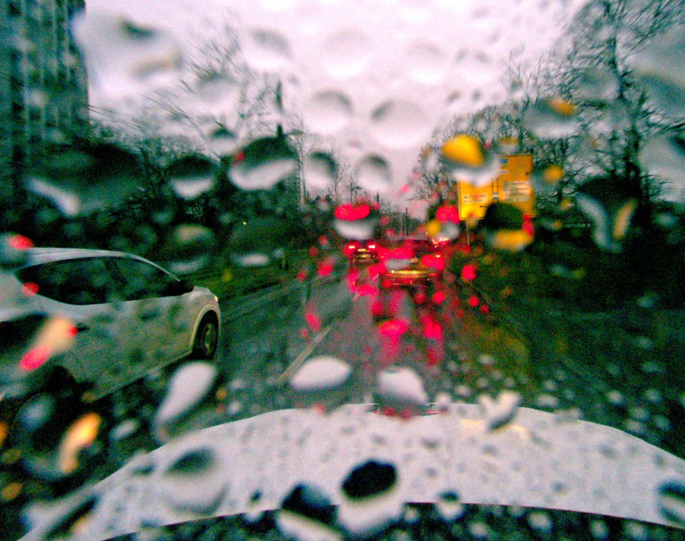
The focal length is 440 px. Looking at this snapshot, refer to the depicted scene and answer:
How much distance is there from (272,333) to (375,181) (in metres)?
14.4

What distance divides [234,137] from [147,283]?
10499 mm

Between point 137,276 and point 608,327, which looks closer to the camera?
point 137,276

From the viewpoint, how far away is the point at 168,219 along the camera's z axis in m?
56.5

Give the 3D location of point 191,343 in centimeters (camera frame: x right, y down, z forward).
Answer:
(-170, 81, 538)

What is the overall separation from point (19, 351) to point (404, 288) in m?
9.14

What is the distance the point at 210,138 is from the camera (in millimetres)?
13971

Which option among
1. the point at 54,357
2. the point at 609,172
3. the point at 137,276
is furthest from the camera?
the point at 609,172

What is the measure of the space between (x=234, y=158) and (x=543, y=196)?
13538 mm

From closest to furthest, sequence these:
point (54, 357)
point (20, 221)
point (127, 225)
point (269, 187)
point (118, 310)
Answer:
point (54, 357)
point (118, 310)
point (20, 221)
point (269, 187)
point (127, 225)

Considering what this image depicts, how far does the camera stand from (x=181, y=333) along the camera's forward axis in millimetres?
5030

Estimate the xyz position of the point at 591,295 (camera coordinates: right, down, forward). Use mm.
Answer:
(5692, 563, 9385)

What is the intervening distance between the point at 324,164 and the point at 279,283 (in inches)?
436

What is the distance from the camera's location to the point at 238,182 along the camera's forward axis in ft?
120

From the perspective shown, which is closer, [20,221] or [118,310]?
[118,310]

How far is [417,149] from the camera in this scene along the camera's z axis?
66.1ft

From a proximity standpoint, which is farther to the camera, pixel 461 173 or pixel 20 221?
pixel 20 221

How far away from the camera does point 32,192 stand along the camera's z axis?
60.0 m

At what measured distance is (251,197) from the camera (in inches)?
1788

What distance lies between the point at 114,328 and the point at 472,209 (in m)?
18.2

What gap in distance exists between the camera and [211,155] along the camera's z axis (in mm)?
14132

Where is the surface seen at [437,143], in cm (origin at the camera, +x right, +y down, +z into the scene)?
(459, -596, 1994)

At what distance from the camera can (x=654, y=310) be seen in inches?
302
